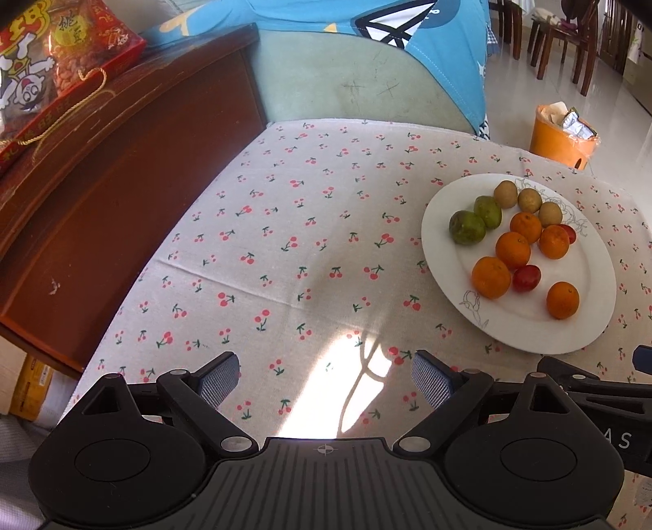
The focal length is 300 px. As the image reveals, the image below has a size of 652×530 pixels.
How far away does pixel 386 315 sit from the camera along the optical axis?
0.753 ft

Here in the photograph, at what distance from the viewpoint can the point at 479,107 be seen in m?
0.309

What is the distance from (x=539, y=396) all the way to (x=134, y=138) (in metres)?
0.356

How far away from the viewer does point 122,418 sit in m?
0.060

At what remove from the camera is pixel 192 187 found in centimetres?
33.4

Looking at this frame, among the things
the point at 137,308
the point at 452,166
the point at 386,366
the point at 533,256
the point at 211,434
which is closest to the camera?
the point at 211,434

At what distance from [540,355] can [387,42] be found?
0.359 metres

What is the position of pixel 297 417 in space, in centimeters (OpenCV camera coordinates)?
(-2.0, 9.3, 19.6)

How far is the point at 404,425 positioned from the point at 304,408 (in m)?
0.070

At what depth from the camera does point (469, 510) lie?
0.038 meters

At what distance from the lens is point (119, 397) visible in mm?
70

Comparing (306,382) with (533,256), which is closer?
(306,382)

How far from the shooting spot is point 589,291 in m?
0.198

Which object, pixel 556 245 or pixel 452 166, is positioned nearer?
pixel 556 245

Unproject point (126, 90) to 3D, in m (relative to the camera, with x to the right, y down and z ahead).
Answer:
(-0.187, -0.178, 0.195)

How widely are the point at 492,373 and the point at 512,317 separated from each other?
0.152ft

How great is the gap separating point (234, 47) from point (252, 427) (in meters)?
0.420

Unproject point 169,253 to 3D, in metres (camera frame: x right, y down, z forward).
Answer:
(-0.167, -0.031, 0.291)

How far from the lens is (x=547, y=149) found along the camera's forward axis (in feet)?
1.871

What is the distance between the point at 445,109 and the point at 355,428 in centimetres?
36.9

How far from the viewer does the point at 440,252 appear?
240 mm

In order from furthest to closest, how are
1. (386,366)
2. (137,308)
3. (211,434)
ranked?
(137,308)
(386,366)
(211,434)

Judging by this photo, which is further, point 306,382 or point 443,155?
point 443,155
